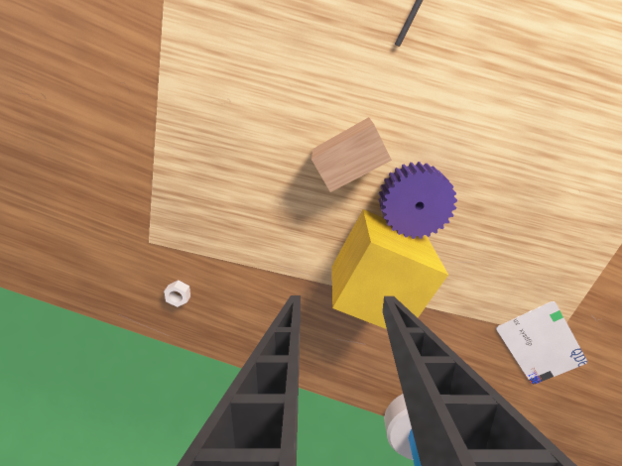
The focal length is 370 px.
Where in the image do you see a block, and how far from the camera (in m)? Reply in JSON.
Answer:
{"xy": [350, 155], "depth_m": 0.242}

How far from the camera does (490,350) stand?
13.78 inches

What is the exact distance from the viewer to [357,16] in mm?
236

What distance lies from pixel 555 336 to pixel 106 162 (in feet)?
1.36

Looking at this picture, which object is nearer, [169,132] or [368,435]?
[169,132]

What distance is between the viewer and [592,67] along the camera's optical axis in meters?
0.24

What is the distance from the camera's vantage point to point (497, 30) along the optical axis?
0.774 feet

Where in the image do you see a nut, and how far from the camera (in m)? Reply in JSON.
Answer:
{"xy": [176, 297], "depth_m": 0.333}

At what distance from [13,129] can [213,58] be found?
0.17 m

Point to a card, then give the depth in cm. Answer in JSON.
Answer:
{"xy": [542, 343], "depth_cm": 34.1}

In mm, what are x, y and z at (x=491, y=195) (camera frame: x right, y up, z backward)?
(139, 29, -284)

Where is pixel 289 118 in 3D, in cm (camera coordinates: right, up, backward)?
(-1.6, 8.3, -26.5)

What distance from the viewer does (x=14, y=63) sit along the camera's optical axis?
25.7 cm

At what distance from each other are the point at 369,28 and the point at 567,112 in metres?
0.15

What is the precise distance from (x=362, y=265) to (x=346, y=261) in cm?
3.1

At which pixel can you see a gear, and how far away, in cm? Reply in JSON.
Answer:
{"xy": [412, 191], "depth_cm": 26.0}

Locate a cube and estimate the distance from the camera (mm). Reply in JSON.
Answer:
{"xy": [384, 271], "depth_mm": 248}

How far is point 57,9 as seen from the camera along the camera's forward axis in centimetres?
24.1

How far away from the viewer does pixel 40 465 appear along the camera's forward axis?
5.252 feet

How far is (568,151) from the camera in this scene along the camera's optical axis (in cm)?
26.7

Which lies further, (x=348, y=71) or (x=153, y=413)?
(x=153, y=413)

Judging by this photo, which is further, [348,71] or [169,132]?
[169,132]
